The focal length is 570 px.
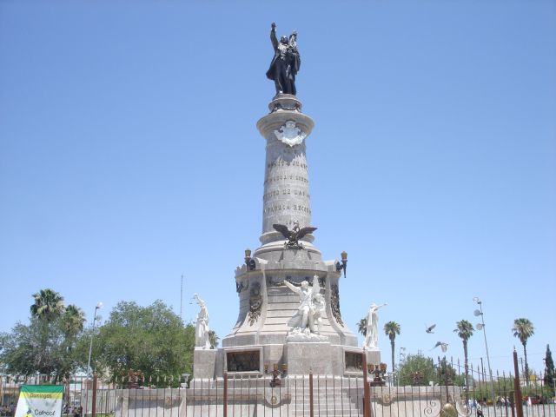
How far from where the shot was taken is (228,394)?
69.6 feet

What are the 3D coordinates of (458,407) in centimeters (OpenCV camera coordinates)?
(642, 707, 2023)

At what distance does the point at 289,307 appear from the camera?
26.4m

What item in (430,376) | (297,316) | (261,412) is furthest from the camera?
(430,376)

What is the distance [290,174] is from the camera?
2966 cm

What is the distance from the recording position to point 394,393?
2050 centimetres

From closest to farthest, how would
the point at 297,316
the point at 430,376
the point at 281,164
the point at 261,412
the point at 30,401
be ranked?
the point at 30,401
the point at 261,412
the point at 297,316
the point at 281,164
the point at 430,376

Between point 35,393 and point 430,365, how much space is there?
40.1 m

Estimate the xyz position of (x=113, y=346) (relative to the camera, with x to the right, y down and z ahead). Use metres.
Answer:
(-12.66, 10.59, 43.69)

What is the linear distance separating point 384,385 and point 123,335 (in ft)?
90.5

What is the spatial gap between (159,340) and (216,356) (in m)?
19.7

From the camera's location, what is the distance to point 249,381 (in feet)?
76.1

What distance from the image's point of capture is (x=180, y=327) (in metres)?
48.0

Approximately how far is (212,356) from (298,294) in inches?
194

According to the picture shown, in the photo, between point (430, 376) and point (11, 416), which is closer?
point (11, 416)

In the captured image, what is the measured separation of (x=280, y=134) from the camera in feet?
99.3

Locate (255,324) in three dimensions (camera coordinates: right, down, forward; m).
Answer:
(-1.02, 5.35, 26.20)

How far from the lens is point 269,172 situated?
98.9 feet

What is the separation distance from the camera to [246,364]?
25172 mm

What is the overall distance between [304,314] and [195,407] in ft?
19.5

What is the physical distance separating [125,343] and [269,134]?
22.4 metres

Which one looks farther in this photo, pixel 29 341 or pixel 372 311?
pixel 29 341

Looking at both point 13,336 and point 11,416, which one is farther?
point 13,336
